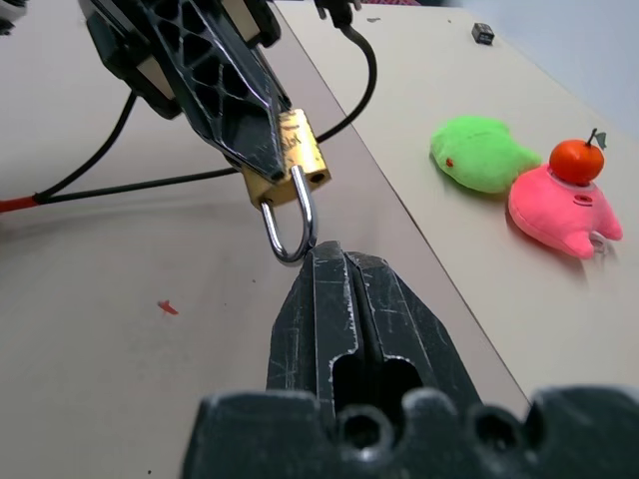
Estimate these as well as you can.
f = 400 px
Prompt: Camera distance of the small orange at x=578, y=161 (centimeters)? Return JSON.
Response: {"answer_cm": 33.7}

Prompt: Is the spot at pixel x=121, y=198 farther from the camera than the spot at pixel x=406, y=199? Return JSON.
Response: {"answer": false}

Prompt: Camera-to-spot at pixel x=507, y=224 range (centimeters)? Return JSON.
Response: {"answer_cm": 37.3}

Prompt: How far would I have to move to get from the spot at pixel x=622, y=62 to the spot at pixel x=406, y=199 in a straight line (centimeters)? Return JSON.
Response: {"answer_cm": 42.3}

Prompt: Distance between the spot at pixel x=549, y=225 and the small orange at x=578, y=161 please
In centimeters, please. Return JSON.
Response: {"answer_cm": 5.9}

Prompt: What's the distance to the spot at pixel x=622, y=62 from the camera position (centimeters)? Return JSON.
Response: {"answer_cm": 54.1}

